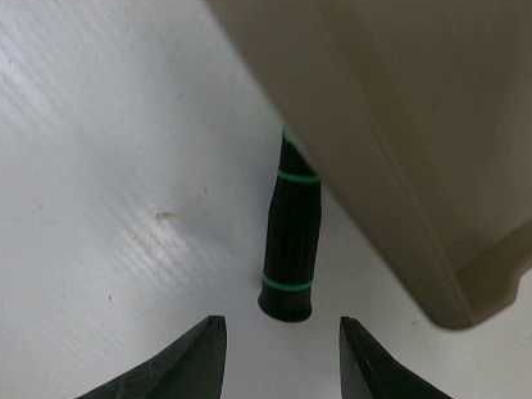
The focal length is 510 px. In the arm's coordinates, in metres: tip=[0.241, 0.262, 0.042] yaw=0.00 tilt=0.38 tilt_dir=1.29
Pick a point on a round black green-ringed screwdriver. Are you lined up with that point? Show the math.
Round black green-ringed screwdriver: pixel (292, 236)
Spot straight below the gripper: (276, 301)
Error right in the image ≈ 0.006 m
Error up in the image ≈ 0.022 m
Image right, in the arm's axes = (cos(yaw), sin(yaw)) = (cos(0.00), sin(0.00)) = (1.000, 0.000)
Image up, in the arm's axes = (-sin(yaw), cos(yaw)) = (0.000, 1.000)
Move = error right · image right + error up · image up = 0.006 · (1.000, 0.000) + 0.022 · (0.000, 1.000) = (0.006, 0.022) m
New position = tip + move = (0.241, 0.262) + (0.006, 0.022) = (0.247, 0.284) m
Distance to move = √(0.006² + 0.022²) = 0.023 m
Lined up (within 0.02 m)? 0.023 ≥ 0.02, so no
